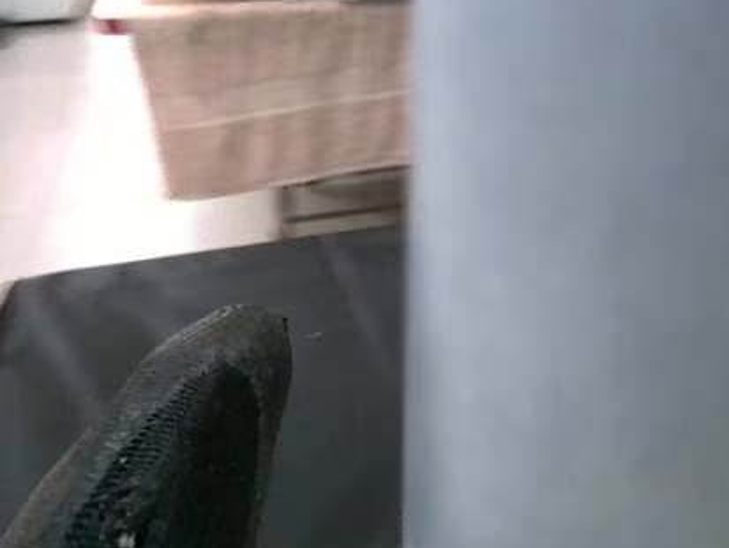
Say the depth of the point at [207, 82].
Answer:
around 0.834 metres
Say the depth of the point at [184, 340].
Answer:
around 0.086 metres
Say the depth of the point at [92, 327].
Answer:
around 0.350 metres
Say the depth of the point at [196, 135].
Answer:
around 0.866 metres
Say the depth of the point at [233, 165].
Answer:
around 0.893 metres
Say the depth of the point at [149, 25].
Answer:
around 0.796 metres
What's the distance from my viewpoint to the point at [9, 297]?
Answer:
around 0.370 metres
Using depth, how far is the point at [196, 135] from the point at [207, 82]?
Answer:
around 0.067 metres
